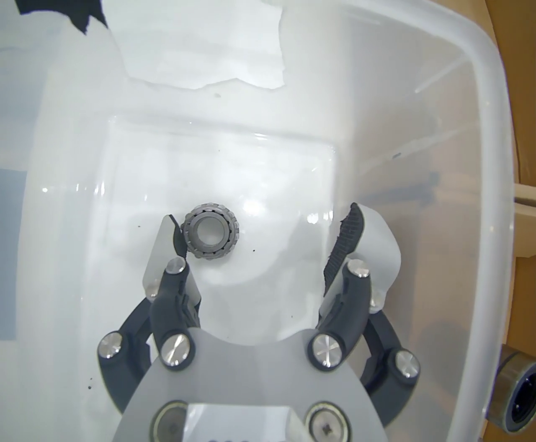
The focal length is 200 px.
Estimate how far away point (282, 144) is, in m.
0.148
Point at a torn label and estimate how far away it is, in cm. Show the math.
Position in the image: (201, 46)
Edge pixels: (117, 44), (279, 44)
Span in pixels = 279 − 117 = 162 px
True span ≈ 12.1 cm
Depth = focal length × true span / span in pixels = 200 × 12.1 / 162 = 14.9 cm
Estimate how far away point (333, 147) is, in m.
0.151
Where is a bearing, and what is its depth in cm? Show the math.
Position in the image: (211, 231)
Edge pixels: (203, 203), (218, 258)
Span in pixels = √((218 − 203)² + (258 − 203)²) = 57 px
True span ≈ 3.6 cm
Depth = focal length × true span / span in pixels = 200 × 3.6 / 57 = 12.6 cm
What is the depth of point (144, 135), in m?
0.137
